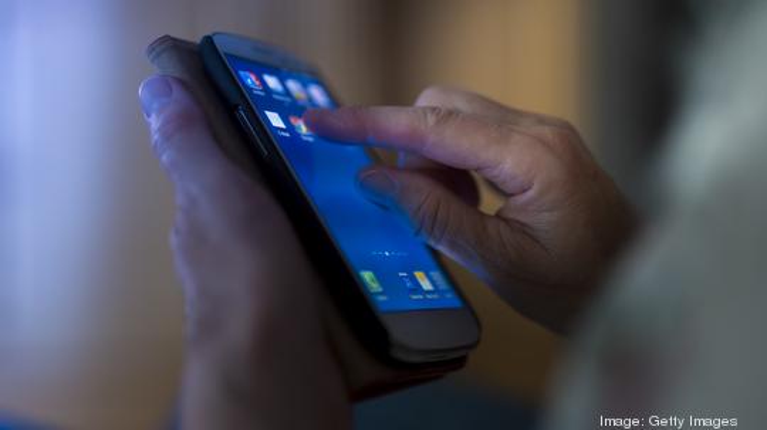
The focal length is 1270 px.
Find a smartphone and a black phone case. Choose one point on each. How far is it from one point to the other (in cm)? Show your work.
Smartphone: at (337, 209), depth ≈ 41.7 cm
Black phone case: at (306, 223), depth ≈ 40.2 cm
Difference in the image plane ≈ 1.0 cm
Depth difference = 41.7 - 40.2 = 1.5 cm
Total distance = √(difference in the image plane² + depth difference²) = √(1.0² + 1.5²) = 1.8 cm
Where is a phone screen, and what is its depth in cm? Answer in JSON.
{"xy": [340, 195], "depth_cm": 42.4}
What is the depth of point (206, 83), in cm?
41.7
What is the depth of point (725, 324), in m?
0.269
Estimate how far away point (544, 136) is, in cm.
44.4
